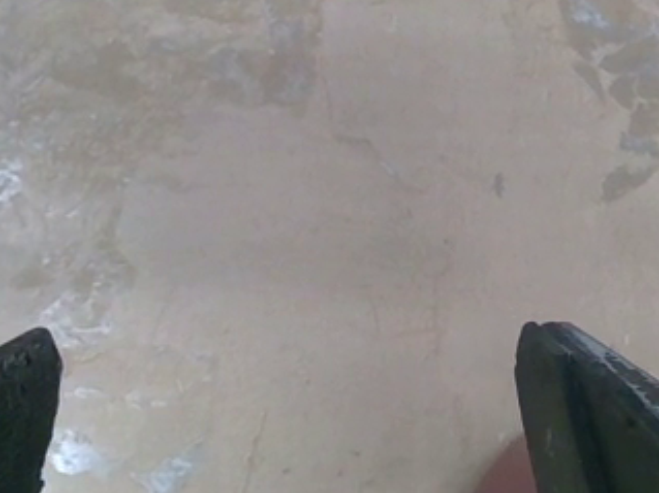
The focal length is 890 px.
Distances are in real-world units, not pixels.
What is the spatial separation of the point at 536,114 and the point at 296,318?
0.504 ft

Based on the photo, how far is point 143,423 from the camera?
35.6 cm

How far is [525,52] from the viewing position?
430 millimetres

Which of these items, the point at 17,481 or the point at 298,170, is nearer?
the point at 17,481

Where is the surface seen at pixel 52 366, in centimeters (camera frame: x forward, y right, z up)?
(14.4, -4.4, -1.9)

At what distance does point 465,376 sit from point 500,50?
159 millimetres

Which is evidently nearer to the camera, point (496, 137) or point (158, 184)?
point (158, 184)

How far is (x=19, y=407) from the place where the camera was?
0.128 metres

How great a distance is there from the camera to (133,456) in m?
0.353

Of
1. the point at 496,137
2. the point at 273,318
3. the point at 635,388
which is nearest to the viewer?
the point at 635,388

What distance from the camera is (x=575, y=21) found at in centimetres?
44.0

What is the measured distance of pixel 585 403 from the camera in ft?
0.372

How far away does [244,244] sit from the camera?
14.98 inches

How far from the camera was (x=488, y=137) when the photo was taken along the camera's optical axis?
1.360ft

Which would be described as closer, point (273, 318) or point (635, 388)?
point (635, 388)

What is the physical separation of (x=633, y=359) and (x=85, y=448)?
0.787ft

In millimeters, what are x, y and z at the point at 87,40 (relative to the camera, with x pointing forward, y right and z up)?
(388, -106, 91)

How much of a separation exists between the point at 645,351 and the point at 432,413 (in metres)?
0.106

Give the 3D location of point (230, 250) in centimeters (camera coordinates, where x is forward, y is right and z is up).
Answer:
(37.9, -4.2, -0.1)

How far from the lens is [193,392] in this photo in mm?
363

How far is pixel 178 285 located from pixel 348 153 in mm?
96

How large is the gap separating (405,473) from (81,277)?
15.5cm

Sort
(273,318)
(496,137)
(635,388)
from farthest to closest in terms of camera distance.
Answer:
1. (496,137)
2. (273,318)
3. (635,388)
